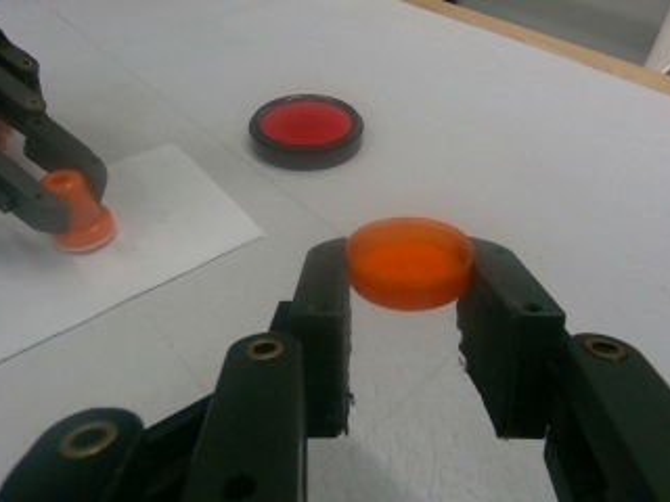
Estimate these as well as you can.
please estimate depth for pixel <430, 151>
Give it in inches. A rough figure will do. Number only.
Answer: 11
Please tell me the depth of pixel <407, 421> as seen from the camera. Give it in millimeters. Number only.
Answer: 156
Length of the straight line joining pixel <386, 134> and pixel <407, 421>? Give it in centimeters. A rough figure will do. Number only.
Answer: 19
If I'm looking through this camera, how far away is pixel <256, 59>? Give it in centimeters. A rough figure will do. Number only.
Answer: 37
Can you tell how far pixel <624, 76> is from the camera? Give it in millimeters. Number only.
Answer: 400
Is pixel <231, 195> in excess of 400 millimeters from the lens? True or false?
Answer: False.
